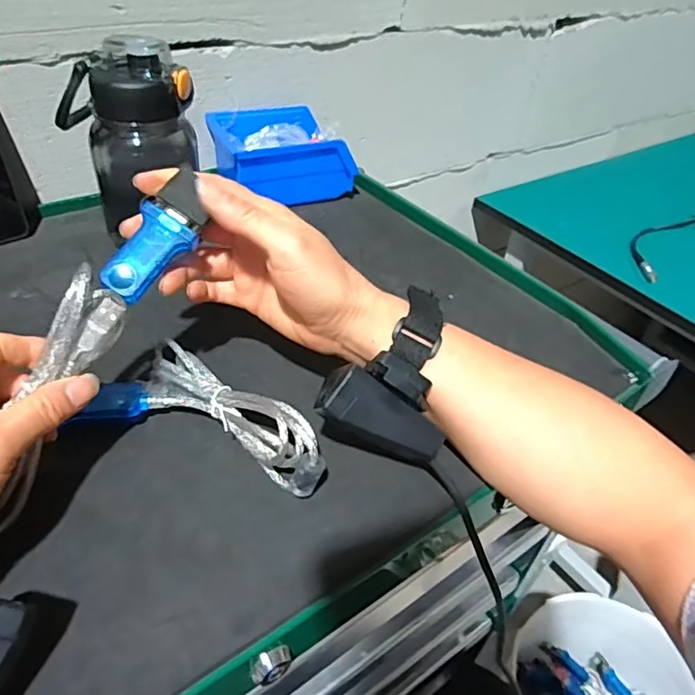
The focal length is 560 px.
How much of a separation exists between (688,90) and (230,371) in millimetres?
1278

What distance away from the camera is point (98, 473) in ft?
1.08

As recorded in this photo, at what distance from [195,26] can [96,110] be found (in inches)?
6.62

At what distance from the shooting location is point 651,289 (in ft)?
2.57

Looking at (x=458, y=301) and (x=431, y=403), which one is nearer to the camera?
(x=431, y=403)

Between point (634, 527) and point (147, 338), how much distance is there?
0.34 m

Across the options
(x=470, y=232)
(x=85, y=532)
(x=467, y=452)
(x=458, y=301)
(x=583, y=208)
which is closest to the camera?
(x=85, y=532)

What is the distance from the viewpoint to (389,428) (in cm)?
30.8

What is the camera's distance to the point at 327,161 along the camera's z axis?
580mm

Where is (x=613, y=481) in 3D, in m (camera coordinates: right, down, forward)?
(0.142, 0.072, 0.306)

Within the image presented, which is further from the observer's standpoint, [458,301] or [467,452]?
[458,301]

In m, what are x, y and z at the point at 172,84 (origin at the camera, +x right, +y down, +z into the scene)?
(-0.136, -0.204, 0.426)

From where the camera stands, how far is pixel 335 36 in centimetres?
63.4

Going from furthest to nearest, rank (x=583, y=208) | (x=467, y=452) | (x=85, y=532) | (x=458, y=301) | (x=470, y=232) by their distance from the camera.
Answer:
(x=583, y=208)
(x=470, y=232)
(x=458, y=301)
(x=467, y=452)
(x=85, y=532)

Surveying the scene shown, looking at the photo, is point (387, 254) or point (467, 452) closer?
point (467, 452)

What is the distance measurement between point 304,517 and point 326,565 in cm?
3.0

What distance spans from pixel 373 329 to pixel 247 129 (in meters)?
0.37

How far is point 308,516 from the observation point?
0.32 meters

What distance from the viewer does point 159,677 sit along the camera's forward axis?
0.24 metres

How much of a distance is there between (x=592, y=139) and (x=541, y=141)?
0.609ft

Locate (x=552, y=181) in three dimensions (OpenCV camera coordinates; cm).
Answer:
(42.3, -34.3, 116.8)

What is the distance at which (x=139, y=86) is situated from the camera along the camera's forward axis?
0.42m

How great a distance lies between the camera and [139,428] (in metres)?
0.36
